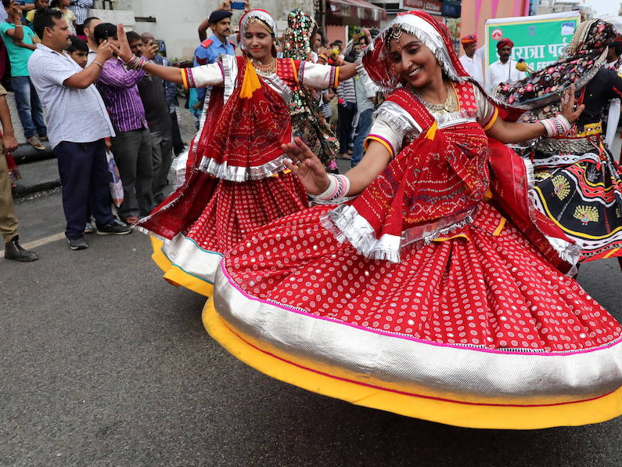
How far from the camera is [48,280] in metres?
4.43

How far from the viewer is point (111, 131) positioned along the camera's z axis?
5210 mm

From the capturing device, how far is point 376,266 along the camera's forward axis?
2.14m

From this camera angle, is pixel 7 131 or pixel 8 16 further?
pixel 8 16

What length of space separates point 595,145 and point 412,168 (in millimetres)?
1836

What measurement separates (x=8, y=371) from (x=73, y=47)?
3.07 m

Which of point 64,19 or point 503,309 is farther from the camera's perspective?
point 64,19

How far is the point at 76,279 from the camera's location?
14.5ft

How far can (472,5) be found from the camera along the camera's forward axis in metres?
9.34

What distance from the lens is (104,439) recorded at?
253 centimetres

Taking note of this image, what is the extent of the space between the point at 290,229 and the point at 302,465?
963 millimetres

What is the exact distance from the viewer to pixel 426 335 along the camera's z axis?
176cm

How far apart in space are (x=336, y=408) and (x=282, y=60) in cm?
227

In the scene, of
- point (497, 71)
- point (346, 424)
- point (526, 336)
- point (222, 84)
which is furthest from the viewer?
point (497, 71)

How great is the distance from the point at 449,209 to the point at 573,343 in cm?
72

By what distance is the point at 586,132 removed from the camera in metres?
3.35

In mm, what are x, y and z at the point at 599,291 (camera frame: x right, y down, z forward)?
(2189, 435, 3997)

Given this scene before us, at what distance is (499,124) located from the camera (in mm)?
2588

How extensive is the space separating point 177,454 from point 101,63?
3.18 metres

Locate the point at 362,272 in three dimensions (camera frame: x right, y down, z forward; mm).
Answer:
(202, 148, 2123)

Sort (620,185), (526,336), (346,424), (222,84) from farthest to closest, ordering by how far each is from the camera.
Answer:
(222,84)
(620,185)
(346,424)
(526,336)

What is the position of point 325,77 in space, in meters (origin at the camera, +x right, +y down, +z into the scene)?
(0.11, -1.02, 3.74)
